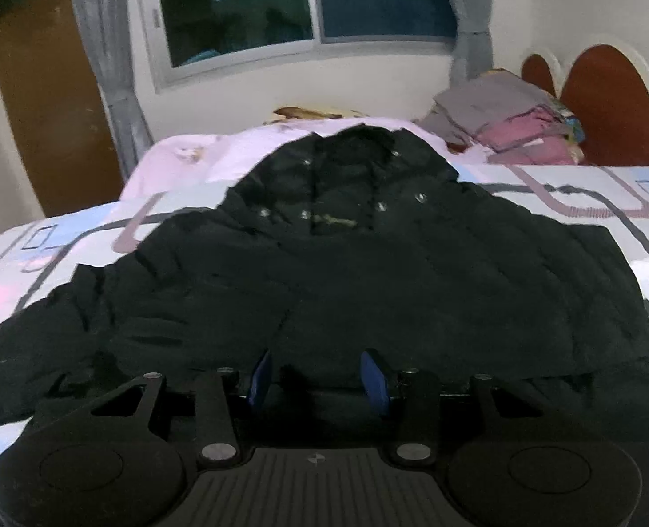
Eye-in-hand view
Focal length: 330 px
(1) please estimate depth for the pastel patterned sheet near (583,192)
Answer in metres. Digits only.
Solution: 0.369
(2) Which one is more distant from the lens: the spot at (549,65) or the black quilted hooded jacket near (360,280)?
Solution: spot at (549,65)
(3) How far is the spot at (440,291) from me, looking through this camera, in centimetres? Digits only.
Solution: 22.2
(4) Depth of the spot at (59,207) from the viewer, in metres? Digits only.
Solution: 1.565
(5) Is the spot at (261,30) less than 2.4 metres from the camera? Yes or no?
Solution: yes
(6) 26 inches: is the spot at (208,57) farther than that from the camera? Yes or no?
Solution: yes
